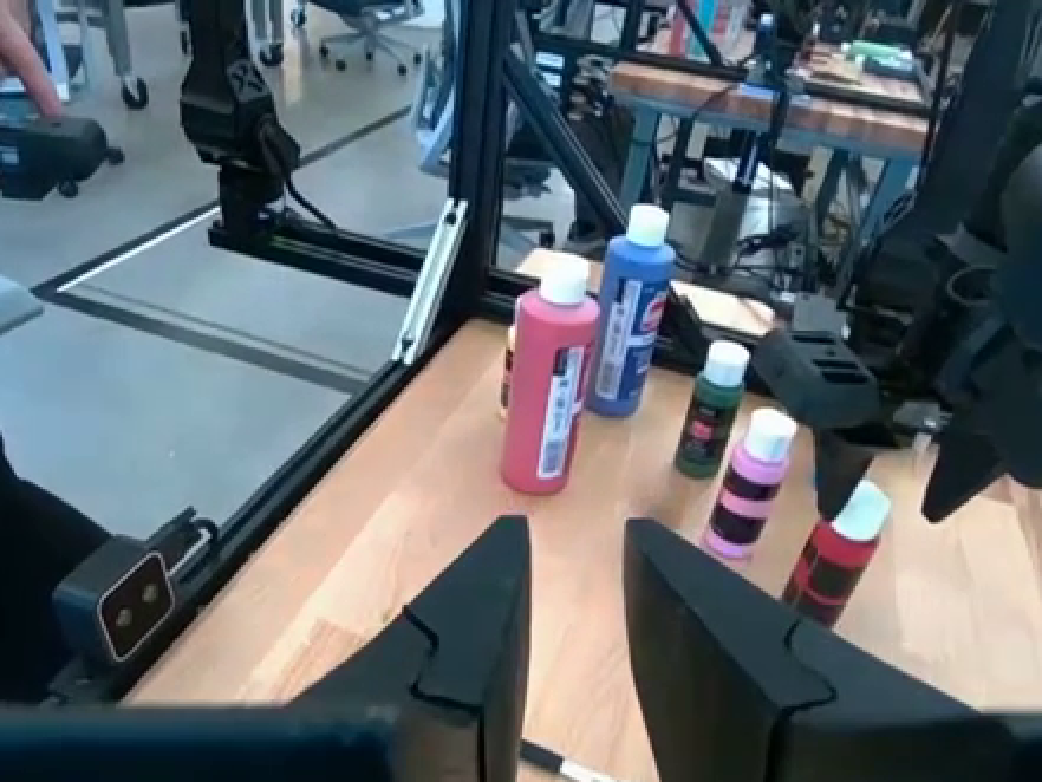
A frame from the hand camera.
Does the pink bottle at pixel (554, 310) measure under 7 cm across? Yes or no?
yes
Horizontal position check: is the cap at pixel (858, 523) right or left of the pink bottle in the image?
right
If the robot picked up the pink bottle, which way would it have to carry it in the image to reach the cap at pixel (858, 523), down or up?
down
